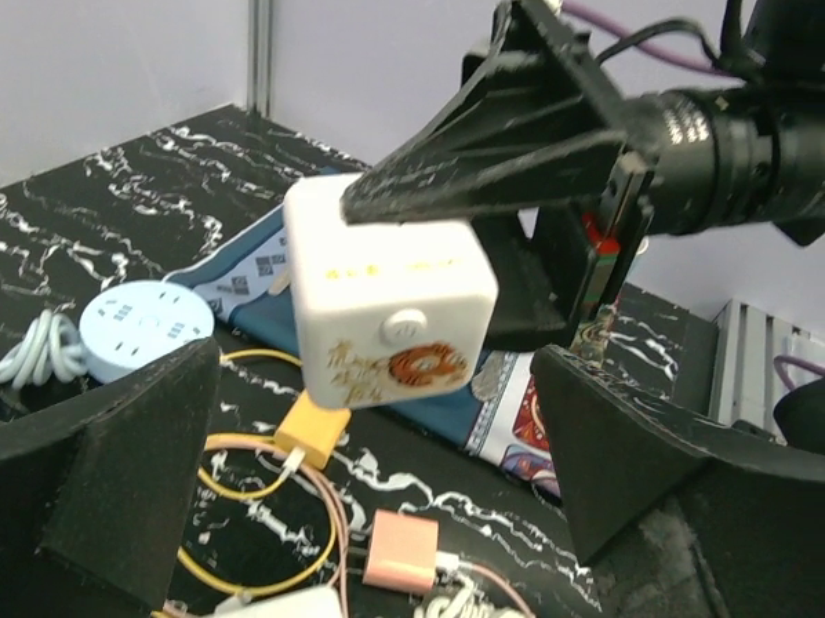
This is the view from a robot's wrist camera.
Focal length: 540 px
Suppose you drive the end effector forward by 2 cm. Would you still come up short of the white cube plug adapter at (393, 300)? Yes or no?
no
